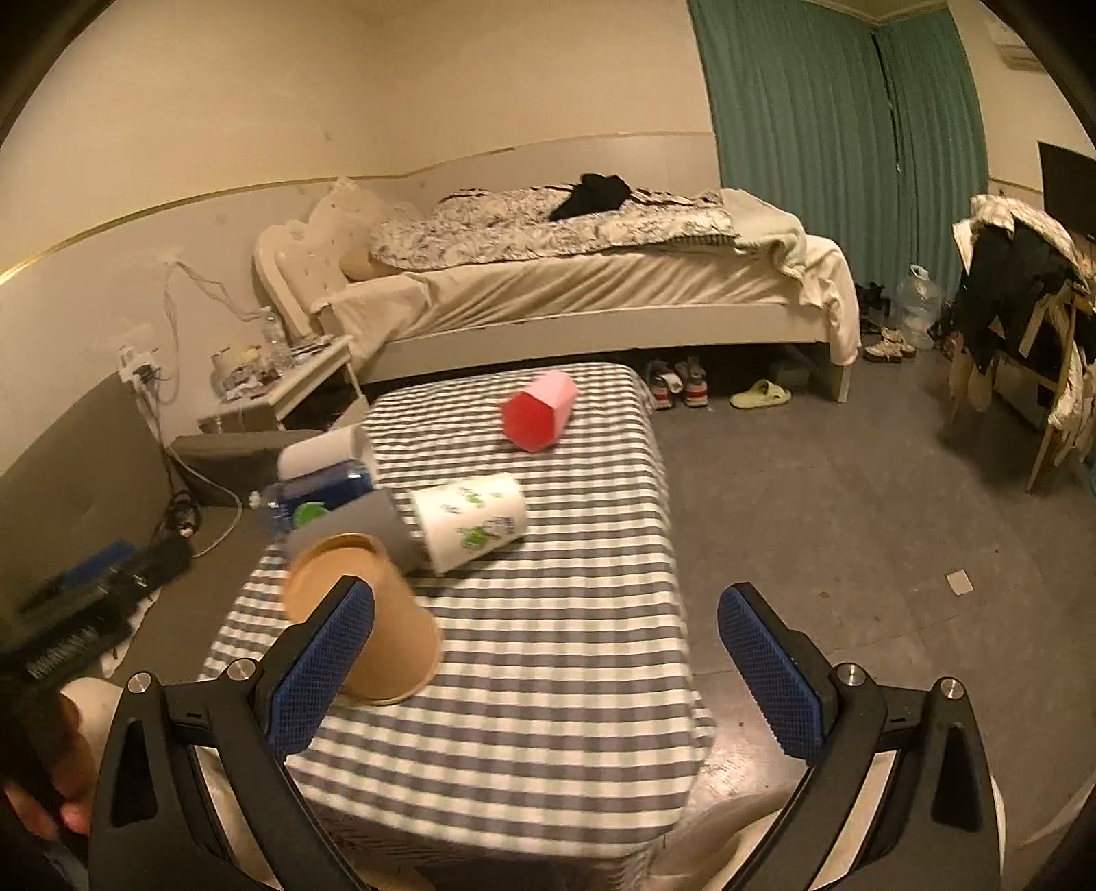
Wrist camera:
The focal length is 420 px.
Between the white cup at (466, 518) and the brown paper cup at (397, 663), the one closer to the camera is the brown paper cup.
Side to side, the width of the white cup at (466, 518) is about 8.0 centimetres.
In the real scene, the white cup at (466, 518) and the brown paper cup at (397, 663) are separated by 11.6 centimetres, point to point.
